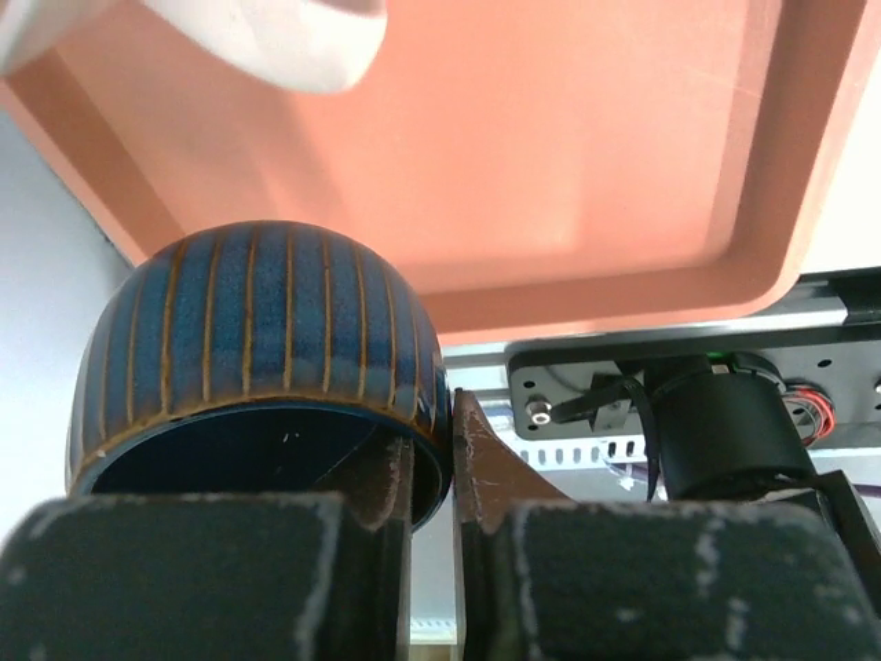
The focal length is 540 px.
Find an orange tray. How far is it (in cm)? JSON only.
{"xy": [567, 165], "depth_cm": 17.7}
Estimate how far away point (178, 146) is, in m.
0.177
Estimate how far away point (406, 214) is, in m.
0.193
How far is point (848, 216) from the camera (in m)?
0.207
